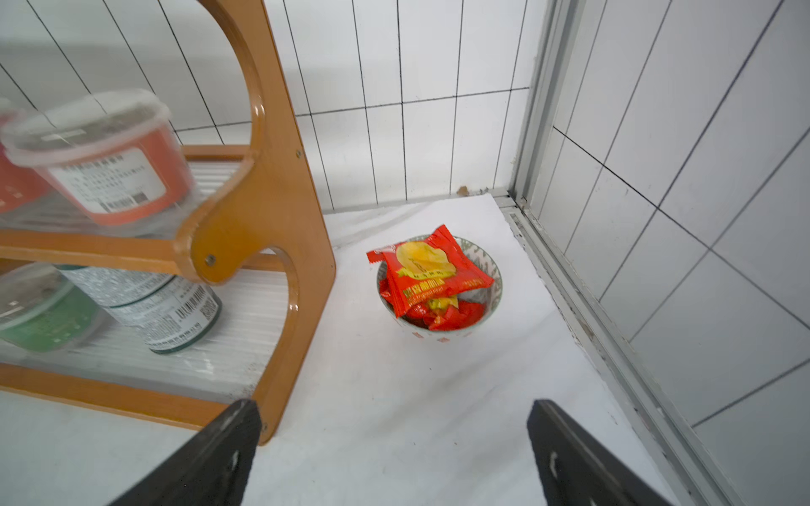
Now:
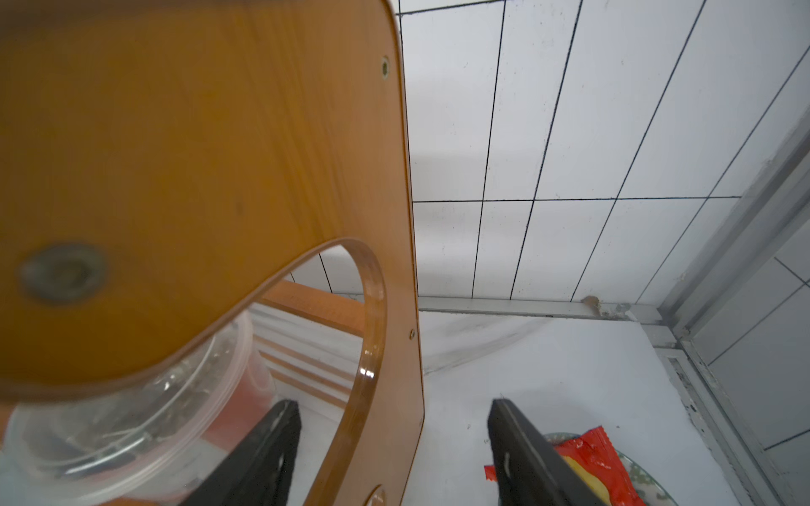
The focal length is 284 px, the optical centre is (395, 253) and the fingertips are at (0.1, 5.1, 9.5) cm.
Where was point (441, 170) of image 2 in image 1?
[328, 83]
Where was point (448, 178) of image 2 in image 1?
[335, 89]
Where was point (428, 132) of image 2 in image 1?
[312, 49]
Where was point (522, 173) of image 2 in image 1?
[388, 79]
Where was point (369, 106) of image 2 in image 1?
out of view
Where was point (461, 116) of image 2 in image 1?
[333, 31]
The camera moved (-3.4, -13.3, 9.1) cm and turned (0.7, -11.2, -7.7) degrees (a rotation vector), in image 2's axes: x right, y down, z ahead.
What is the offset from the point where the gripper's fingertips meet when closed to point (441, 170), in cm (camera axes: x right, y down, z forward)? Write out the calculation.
Match in image 1: (328, 83)
Lens distortion: small, but non-square pixels can throw off triangulation
Depth by eye ≈ 29.7 cm
Right of the camera ≈ 4.8 cm
Down from the camera ≈ -8.0 cm
Offset = (right, down, depth) - fingertips = (4.8, -8.0, 29.7) - (0.1, 5.1, 9.5) = (4.7, -13.1, 20.2) cm
Between the fingers? no
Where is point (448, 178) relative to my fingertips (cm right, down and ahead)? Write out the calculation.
Match in image 1: (335, 89)
Lens distortion: small, but non-square pixels can throw off triangulation
Depth by eye ≈ 30.1 cm
Right of the camera ≈ 5.6 cm
Down from the camera ≈ -7.3 cm
Offset = (right, down, depth) - fingertips = (5.6, -7.3, 30.1) - (0.1, 5.1, 9.5) = (5.5, -12.4, 20.6) cm
Between the fingers? no
